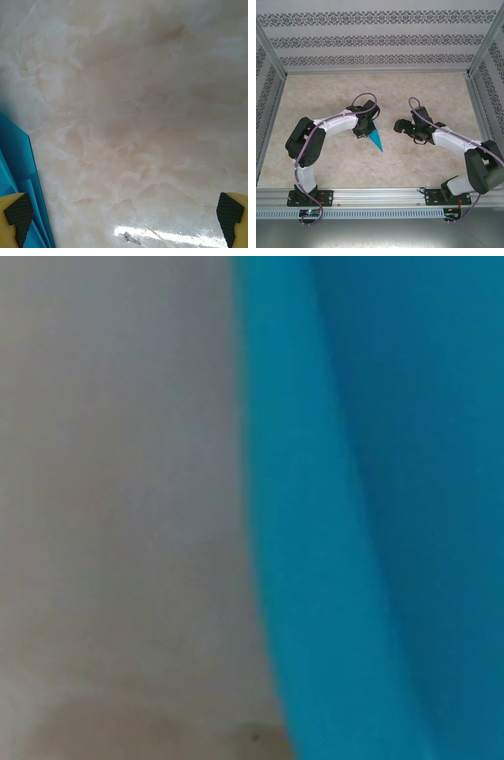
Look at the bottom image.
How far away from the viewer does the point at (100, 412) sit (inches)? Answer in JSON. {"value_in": 4.0}
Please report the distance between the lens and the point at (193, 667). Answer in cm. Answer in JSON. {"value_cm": 10.7}
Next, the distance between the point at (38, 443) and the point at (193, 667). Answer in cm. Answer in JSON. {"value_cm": 2.7}
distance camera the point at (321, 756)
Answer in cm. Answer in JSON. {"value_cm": 11.0}
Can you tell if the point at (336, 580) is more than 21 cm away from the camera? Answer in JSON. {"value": false}
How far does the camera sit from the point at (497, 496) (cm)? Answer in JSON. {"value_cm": 10.5}
